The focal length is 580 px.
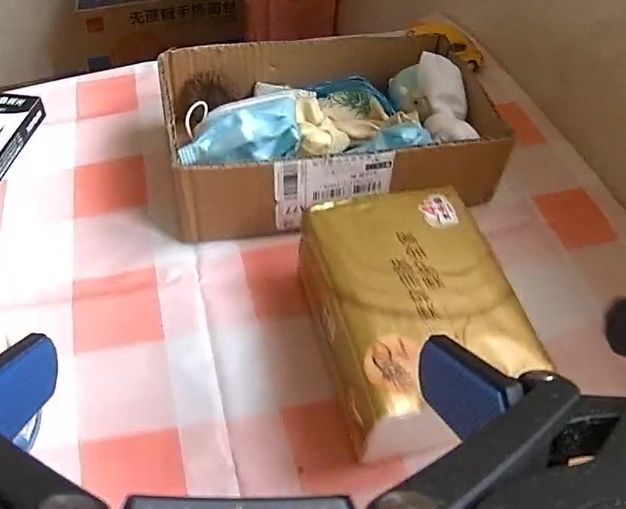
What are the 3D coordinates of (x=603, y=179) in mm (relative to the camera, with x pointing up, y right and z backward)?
(58, 249, -441)

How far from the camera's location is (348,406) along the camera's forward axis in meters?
0.28

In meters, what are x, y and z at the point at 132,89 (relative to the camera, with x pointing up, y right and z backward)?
(0.146, -0.158, -0.475)

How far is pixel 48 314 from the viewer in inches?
12.96

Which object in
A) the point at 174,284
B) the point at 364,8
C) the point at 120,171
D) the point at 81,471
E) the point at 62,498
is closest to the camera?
the point at 62,498

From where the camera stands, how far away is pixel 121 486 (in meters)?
0.27

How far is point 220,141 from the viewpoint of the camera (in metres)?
0.35

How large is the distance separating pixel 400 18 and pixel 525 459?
766mm

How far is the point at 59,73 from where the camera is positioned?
4.125 ft

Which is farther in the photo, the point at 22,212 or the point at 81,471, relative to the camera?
the point at 22,212

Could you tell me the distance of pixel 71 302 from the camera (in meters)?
0.34

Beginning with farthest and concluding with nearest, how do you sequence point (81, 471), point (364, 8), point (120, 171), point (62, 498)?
point (364, 8), point (120, 171), point (81, 471), point (62, 498)

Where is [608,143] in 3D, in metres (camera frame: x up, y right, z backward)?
(0.086, 0.249, -0.427)

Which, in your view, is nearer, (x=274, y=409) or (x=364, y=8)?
(x=274, y=409)

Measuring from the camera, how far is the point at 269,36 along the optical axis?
3.050 feet

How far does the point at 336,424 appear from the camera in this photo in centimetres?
29.9

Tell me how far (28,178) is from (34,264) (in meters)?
0.09

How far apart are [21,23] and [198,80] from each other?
3.305ft

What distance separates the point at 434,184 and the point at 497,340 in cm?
14.0

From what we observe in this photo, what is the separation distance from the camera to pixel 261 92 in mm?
426

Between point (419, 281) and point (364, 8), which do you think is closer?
point (419, 281)

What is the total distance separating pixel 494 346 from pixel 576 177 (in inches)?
9.41

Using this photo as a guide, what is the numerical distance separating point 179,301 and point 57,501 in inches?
11.31
